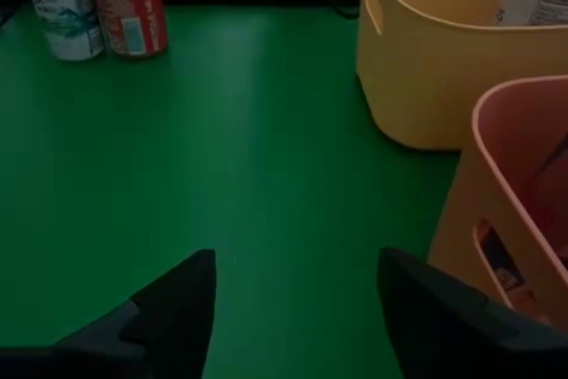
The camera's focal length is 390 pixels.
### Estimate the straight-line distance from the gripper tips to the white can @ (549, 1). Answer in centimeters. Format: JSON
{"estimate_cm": 27.8}

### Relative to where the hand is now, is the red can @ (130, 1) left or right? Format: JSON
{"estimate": "left"}

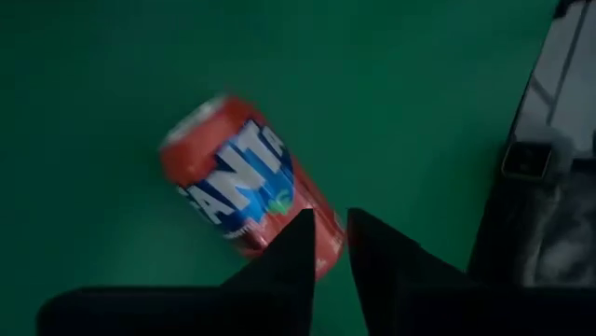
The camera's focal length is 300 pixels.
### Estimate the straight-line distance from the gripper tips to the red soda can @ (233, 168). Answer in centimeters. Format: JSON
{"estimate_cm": 6.1}

